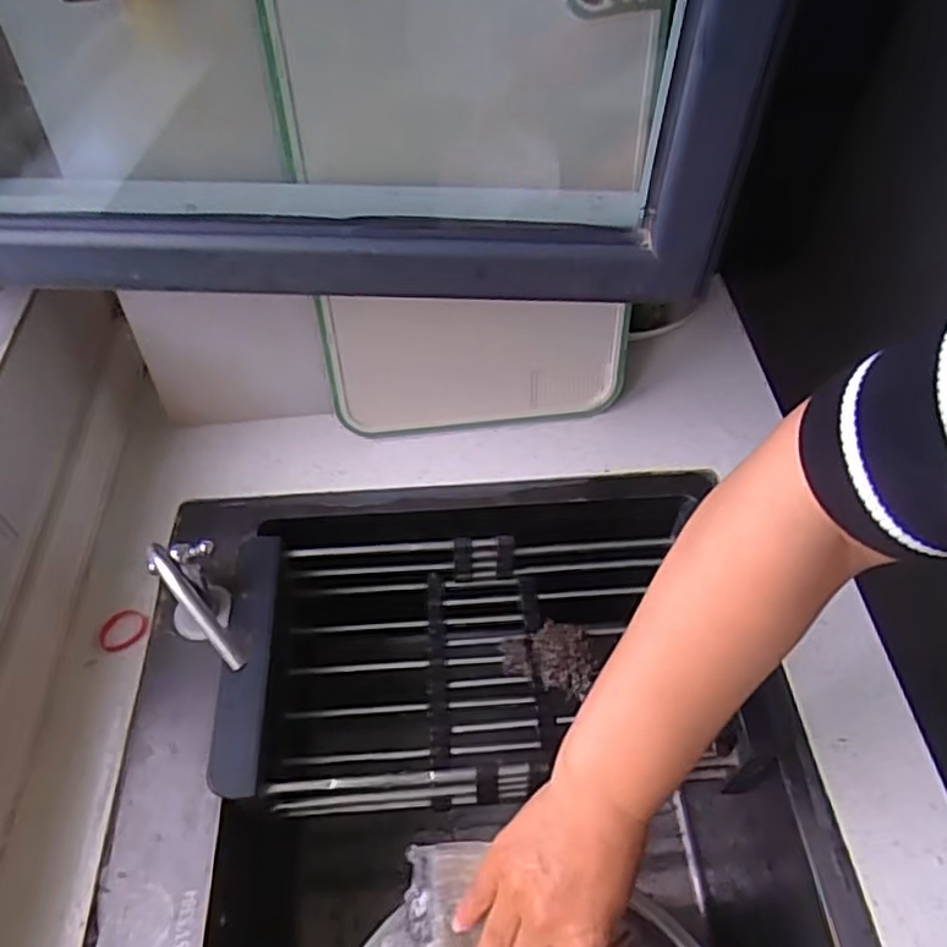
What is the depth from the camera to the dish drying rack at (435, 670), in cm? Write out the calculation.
Edges: (238, 560), (661, 560)
Actual span across the line of sight ~ 32.4 cm
Span in the image = 661 - 238 = 423 px
Focal length ~ 730 px
Depth = focal length * actual span / span in the image = 730 * 32.4 / 423 = 55.9 cm
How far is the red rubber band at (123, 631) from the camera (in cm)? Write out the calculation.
Edges: (98, 645), (148, 616)
Actual span across the line of sight ~ 4.1 cm
Span in the image = sqrt((148 - 98)**2 + (645 - 616)**2) = 58 px
Depth = focal length * actual span / span in the image = 730 * 4.1 / 58 = 51.6 cm
